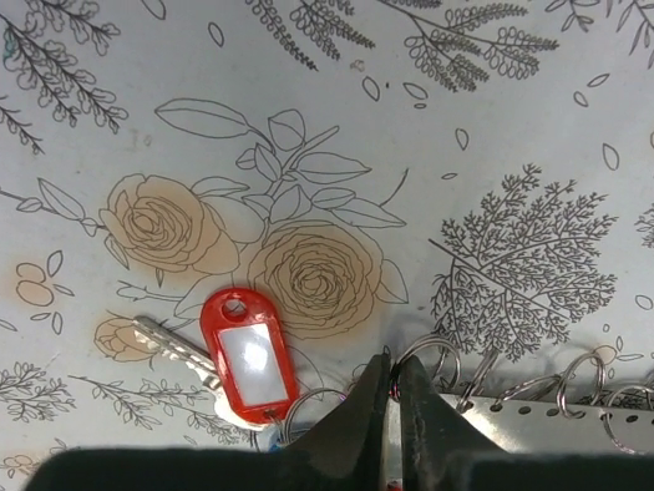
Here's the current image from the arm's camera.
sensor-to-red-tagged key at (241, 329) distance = 6 inches
